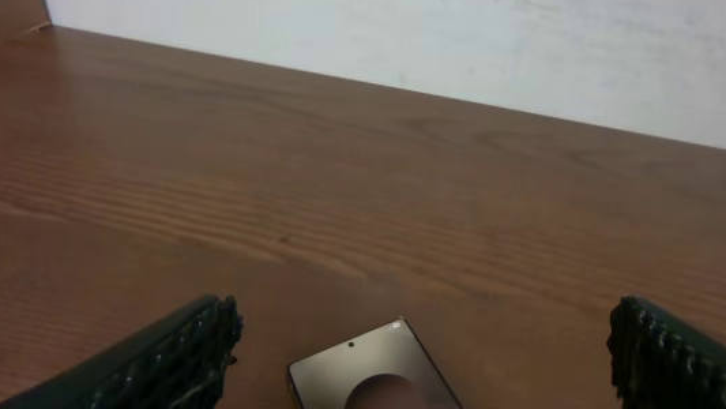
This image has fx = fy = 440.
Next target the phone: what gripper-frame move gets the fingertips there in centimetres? left by 2.8 centimeters, down by 14.1 centimeters and forward by 9.9 centimeters
